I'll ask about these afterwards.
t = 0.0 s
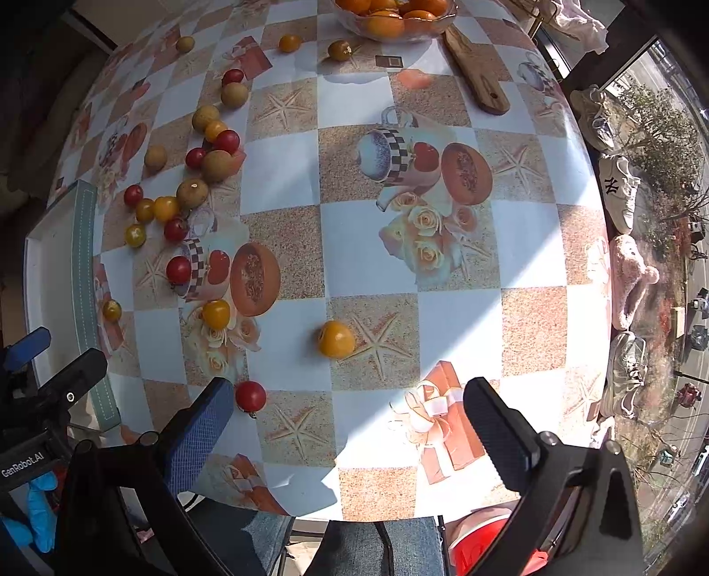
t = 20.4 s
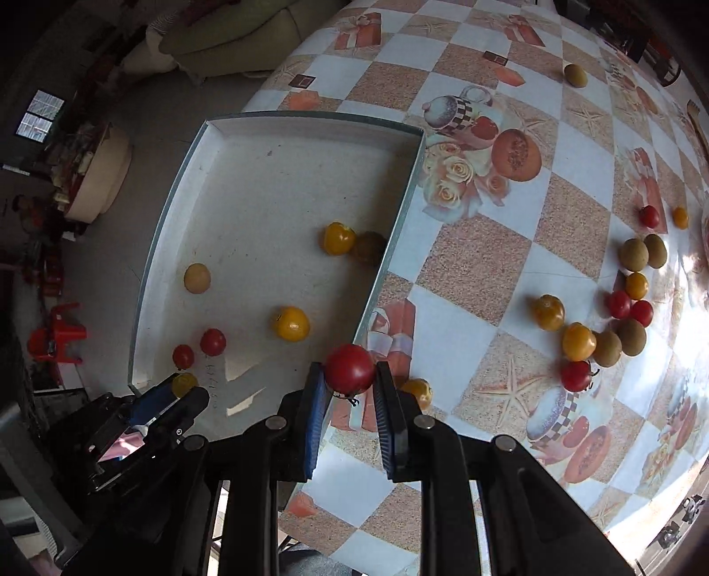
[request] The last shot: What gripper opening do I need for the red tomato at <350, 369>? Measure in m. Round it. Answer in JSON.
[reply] {"answer_m": 0.02}
